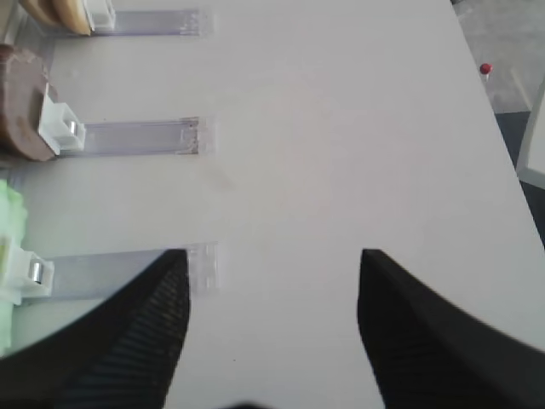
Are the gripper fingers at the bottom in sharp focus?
No, they look blurry.
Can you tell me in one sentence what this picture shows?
A pale tabletop is seen from above between two dark gripper fingers, with brown and green items attached to white pieces and clear strips along the left side.
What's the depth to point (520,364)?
roughly 6.4 centimetres
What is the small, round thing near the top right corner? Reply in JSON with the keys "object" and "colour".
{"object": "small round knob or ball", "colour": "red"}
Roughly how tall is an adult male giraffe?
About 5 to 5.5 metres
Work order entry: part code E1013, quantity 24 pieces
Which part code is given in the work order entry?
E1013
